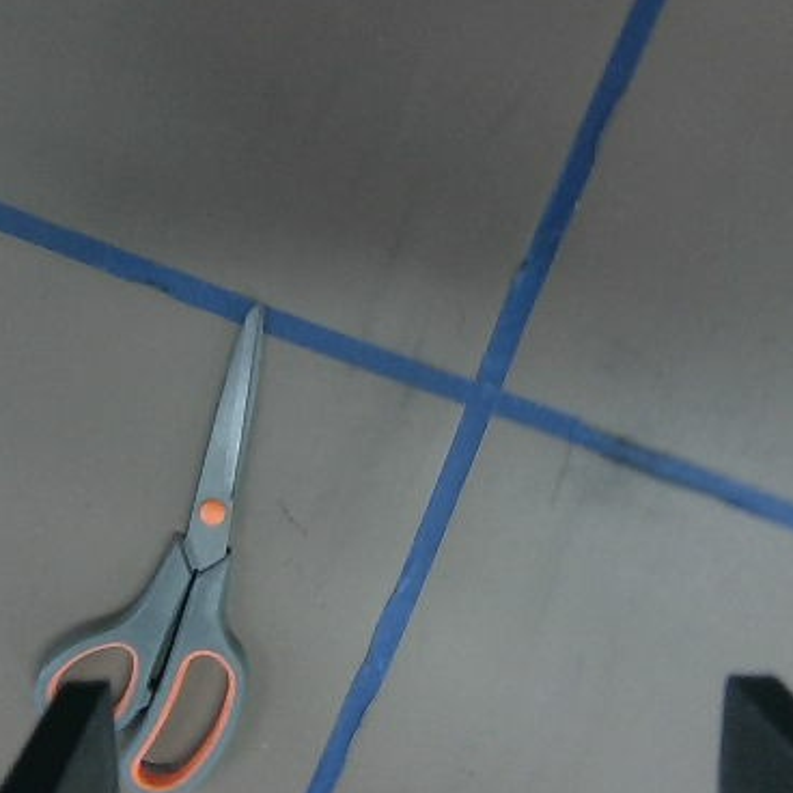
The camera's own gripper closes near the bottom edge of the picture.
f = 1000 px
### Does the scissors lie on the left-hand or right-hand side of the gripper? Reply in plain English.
Left, no doubt.

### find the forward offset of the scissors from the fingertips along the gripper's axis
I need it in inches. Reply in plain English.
Looks like 8.9 inches.

